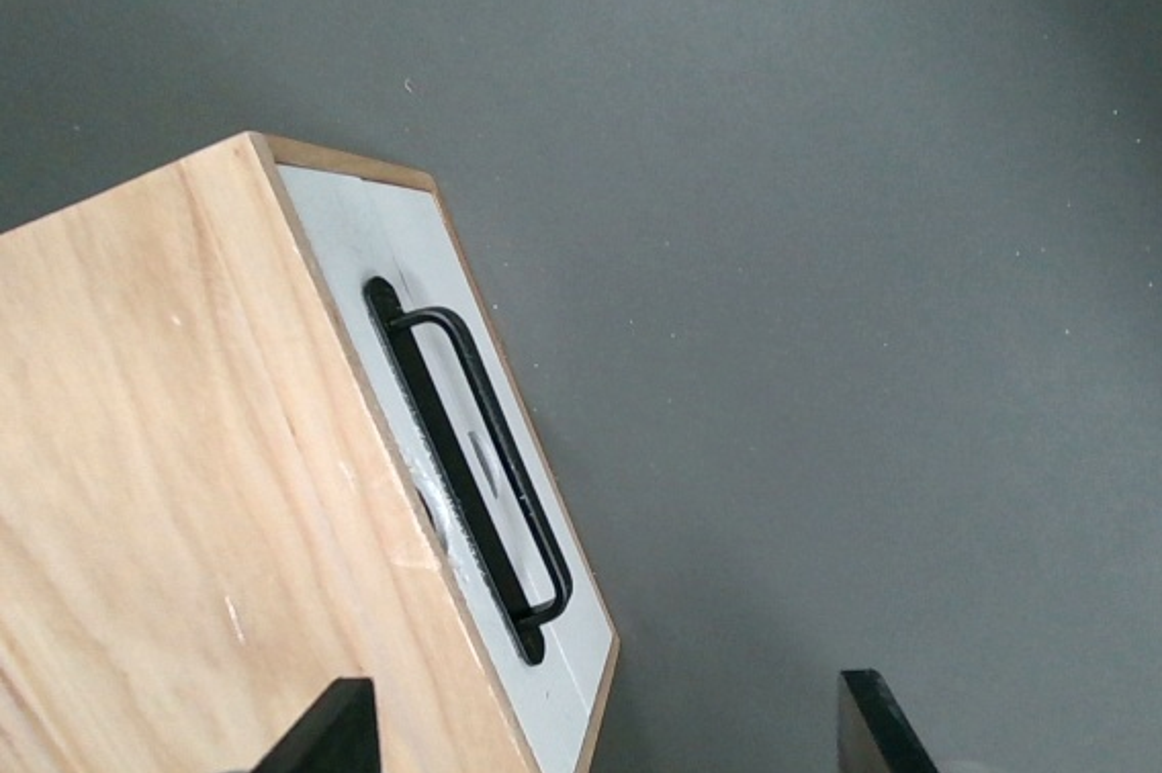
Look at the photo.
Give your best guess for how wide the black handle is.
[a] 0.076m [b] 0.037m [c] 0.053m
b
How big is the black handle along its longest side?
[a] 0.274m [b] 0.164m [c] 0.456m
b
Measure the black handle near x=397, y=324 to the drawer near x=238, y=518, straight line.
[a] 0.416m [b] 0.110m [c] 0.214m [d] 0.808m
b
